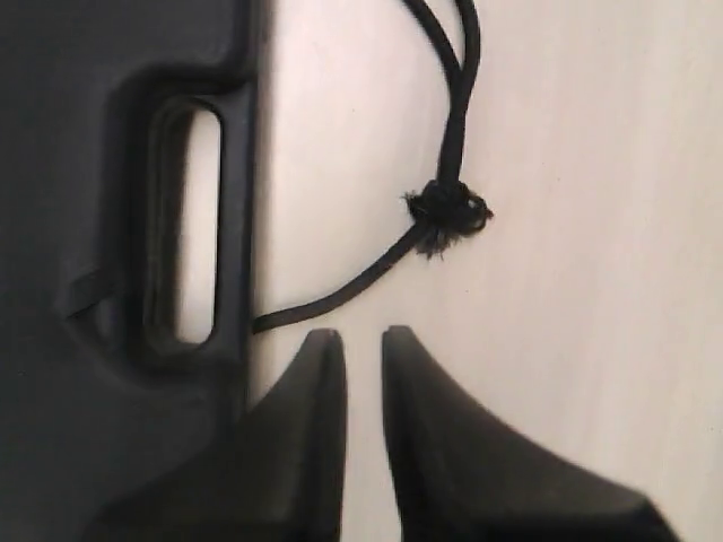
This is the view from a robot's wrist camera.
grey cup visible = N
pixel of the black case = (57, 113)
